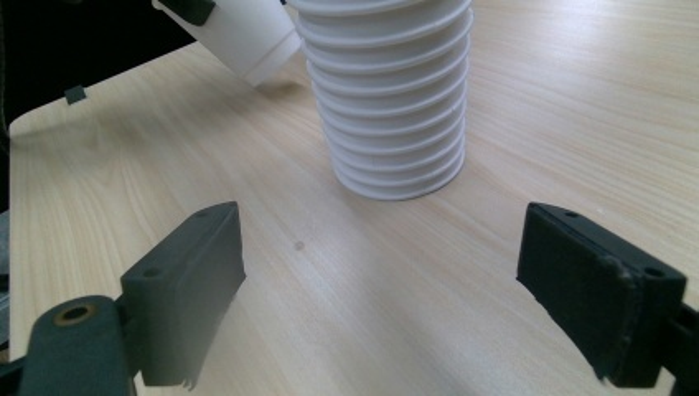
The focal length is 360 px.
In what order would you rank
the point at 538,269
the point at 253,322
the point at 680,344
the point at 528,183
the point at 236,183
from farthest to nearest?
the point at 236,183 > the point at 528,183 > the point at 253,322 > the point at 538,269 > the point at 680,344

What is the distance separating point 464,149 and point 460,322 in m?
0.107

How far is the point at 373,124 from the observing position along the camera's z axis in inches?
7.01

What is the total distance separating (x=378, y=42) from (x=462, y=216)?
0.336ft

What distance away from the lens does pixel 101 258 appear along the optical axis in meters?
0.224

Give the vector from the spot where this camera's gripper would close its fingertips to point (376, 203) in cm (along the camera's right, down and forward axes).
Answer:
(0.8, -0.3, 10.2)

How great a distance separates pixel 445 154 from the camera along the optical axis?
0.656 feet

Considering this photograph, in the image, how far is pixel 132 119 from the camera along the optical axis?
0.357m

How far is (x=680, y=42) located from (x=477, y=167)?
8.68 inches

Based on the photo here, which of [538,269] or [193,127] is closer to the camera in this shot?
[538,269]

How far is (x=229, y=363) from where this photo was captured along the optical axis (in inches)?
6.33

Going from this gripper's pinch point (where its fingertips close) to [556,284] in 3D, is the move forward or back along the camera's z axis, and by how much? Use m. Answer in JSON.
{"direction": "back", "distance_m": 0.027}

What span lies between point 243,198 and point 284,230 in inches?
1.81

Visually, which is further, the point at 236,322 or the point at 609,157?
the point at 609,157

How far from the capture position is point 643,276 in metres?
0.063

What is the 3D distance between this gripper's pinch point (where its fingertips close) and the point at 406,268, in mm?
76

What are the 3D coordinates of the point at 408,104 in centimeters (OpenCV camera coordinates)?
(2.8, -4.4, 17.1)

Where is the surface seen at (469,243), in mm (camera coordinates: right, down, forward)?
(62, 24, 184)

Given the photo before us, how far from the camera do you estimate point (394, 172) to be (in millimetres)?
198

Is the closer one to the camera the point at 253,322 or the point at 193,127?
the point at 253,322

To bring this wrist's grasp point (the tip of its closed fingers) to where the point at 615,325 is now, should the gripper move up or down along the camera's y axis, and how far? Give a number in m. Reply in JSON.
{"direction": "down", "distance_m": 0.018}

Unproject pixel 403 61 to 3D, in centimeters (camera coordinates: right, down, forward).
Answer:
(2.3, -5.9, 15.5)

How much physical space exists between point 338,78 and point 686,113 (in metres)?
0.225

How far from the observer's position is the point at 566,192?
0.645 feet

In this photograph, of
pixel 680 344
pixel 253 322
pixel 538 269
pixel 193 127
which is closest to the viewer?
pixel 680 344

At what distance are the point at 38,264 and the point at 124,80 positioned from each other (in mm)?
293

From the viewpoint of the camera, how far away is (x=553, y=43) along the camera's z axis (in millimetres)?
316
